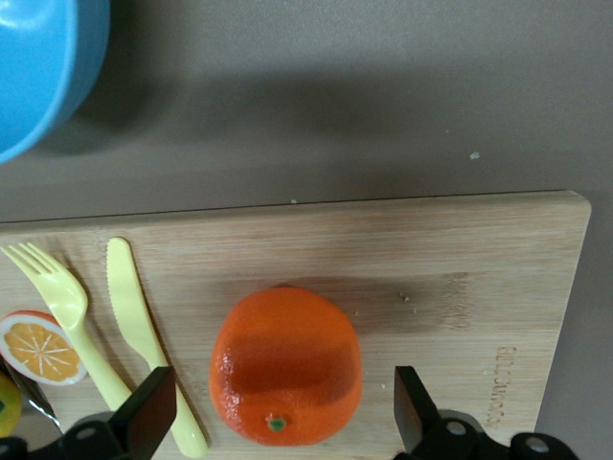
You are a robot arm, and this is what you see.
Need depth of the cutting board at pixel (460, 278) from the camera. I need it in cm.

18.4

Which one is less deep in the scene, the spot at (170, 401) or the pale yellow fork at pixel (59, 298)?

spot at (170, 401)

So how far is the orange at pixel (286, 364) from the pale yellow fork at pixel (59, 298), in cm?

13.8

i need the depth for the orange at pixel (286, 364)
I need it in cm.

15.5

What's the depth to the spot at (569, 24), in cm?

14.4

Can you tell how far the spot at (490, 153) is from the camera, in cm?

16.8

